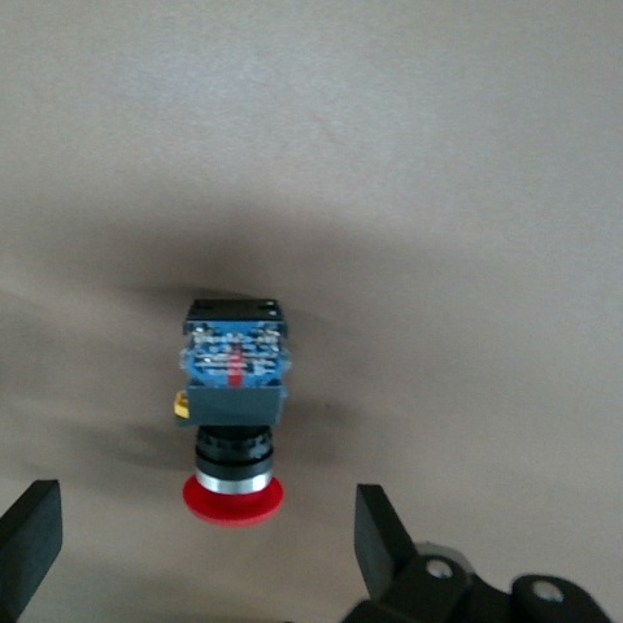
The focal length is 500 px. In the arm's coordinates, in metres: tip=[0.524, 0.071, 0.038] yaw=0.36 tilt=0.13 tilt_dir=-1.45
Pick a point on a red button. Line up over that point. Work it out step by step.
Red button: pixel (231, 500)
Going straight down, the gripper lands at: (216, 471)
Offset right in the image ≈ 0.005 m
Offset up in the image ≈ -0.013 m
Image right, in the arm's axes = (cos(yaw), sin(yaw)) = (cos(0.36), sin(0.36)) = (0.936, 0.352)
Image up, in the arm's axes = (-sin(yaw), cos(yaw)) = (-0.352, 0.936)
Move = offset right × image right + offset up × image up = 0.005 × (0.936, 0.352) + (-0.013) × (-0.352, 0.936) = (0.009, -0.010) m
Goal = tip + move = (0.524, 0.071) + (0.009, -0.010) = (0.533, 0.061) m
Length of the move = √(0.009² + (-0.010)²) = 0.013 m
Lined up to begin with (within 0.02 m)? 0.013 < 0.02, so yes
